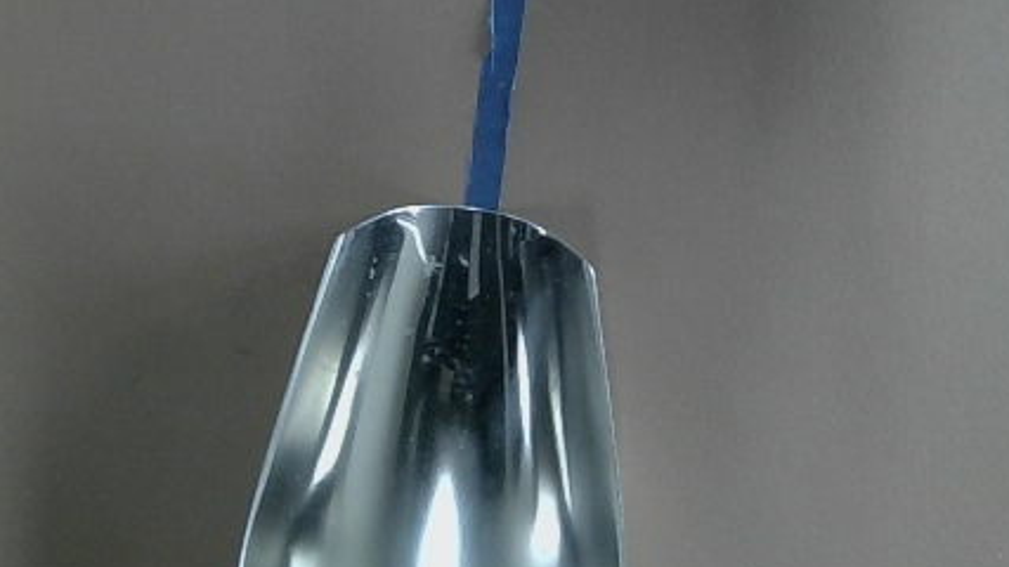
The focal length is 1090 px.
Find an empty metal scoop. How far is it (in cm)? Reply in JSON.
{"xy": [424, 490], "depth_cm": 28.5}
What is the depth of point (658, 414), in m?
0.313
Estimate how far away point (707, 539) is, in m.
0.314
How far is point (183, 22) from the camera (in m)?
0.311
